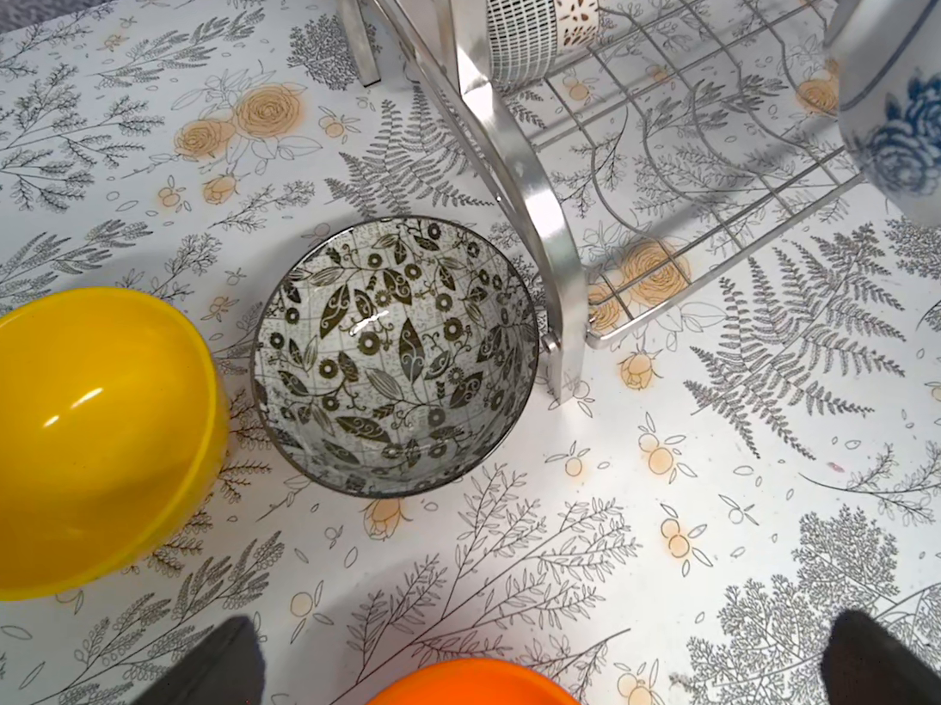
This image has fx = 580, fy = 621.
Would pulling the yellow bowl near (61,441) to the right bring it closer to the centre of the photo? Answer: yes
After a pan to centre the yellow bowl near (61,441) that stops halfway, on which side of centre does the yellow bowl near (61,441) remain, left or right? Answer: left
